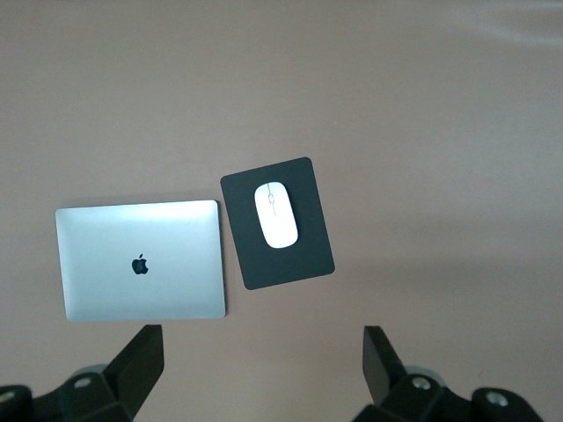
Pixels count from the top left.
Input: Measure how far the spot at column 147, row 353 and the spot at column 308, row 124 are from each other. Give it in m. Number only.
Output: 0.51
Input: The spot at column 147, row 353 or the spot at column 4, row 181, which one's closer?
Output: spot at column 147, row 353
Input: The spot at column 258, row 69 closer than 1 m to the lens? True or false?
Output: True.
